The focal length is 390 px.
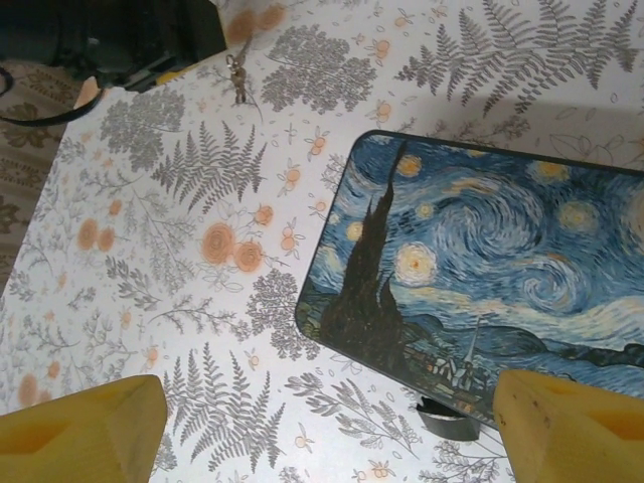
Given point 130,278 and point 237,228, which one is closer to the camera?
point 237,228

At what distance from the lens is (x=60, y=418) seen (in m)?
0.071

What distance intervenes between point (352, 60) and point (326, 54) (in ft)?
0.099

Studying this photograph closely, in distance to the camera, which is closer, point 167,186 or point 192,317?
point 192,317

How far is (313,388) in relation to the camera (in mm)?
299

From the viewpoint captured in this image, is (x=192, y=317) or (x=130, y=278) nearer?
(x=192, y=317)

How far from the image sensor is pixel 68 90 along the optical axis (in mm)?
616

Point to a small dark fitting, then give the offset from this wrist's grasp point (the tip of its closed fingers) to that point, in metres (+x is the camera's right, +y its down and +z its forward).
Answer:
(448, 418), offset (0.070, 0.067, 0.132)

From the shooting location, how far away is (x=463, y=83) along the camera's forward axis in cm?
29.2

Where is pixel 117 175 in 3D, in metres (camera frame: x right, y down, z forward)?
(-0.253, -0.080, 0.475)

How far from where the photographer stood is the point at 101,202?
1.573ft

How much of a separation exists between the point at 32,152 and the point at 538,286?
70.7 centimetres

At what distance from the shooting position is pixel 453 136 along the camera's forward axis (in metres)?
0.288

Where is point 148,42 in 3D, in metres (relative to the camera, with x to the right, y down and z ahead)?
(-0.131, -0.147, 0.289)

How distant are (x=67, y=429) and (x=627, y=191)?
21.0 centimetres

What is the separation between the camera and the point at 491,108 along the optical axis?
0.915 feet

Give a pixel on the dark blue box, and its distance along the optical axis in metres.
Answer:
(483,273), 0.189 metres

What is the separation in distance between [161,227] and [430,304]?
31.9 cm

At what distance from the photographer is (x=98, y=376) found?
41.8cm
